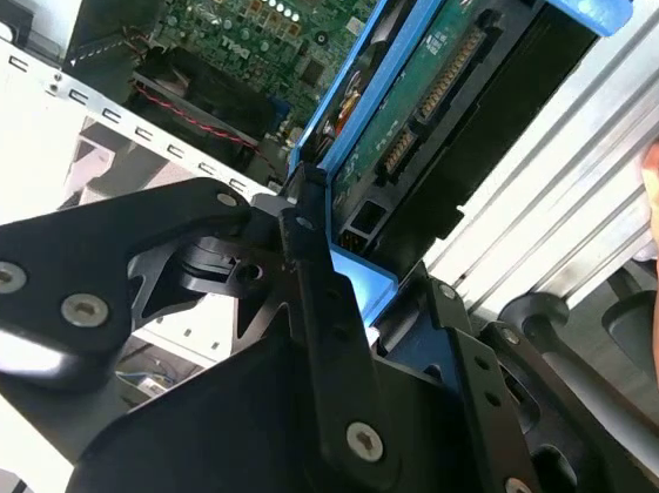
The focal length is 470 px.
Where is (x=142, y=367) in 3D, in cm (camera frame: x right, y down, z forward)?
(-73.6, 47.9, 182.2)

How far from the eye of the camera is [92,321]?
0.07m

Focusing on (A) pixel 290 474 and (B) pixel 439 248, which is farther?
(B) pixel 439 248

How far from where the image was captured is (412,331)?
122mm

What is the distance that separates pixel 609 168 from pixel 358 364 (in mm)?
491

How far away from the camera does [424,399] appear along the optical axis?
0.285 ft

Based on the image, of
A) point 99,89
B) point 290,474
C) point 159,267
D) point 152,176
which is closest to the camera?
point 290,474

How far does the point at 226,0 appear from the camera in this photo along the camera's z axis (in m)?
0.39

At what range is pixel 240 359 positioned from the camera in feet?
0.25

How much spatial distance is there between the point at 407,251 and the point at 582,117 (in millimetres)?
403

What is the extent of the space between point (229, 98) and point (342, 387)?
0.31m

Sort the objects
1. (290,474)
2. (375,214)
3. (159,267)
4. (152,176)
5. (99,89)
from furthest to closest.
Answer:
(152,176) > (99,89) > (375,214) > (159,267) > (290,474)

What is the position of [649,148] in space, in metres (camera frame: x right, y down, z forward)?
(0.313, -0.096, 0.457)

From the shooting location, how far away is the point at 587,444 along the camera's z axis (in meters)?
0.09

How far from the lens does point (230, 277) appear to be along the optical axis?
0.11 metres

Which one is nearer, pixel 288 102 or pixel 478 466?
pixel 478 466

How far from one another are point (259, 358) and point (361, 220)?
0.199ft

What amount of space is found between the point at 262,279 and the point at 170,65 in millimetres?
287

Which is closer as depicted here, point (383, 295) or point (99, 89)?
point (383, 295)

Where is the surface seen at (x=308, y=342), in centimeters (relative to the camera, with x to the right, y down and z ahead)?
(-0.3, 1.6, 7.6)

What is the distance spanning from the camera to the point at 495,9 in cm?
10.4

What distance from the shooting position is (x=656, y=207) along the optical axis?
464 millimetres

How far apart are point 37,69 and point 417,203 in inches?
10.51
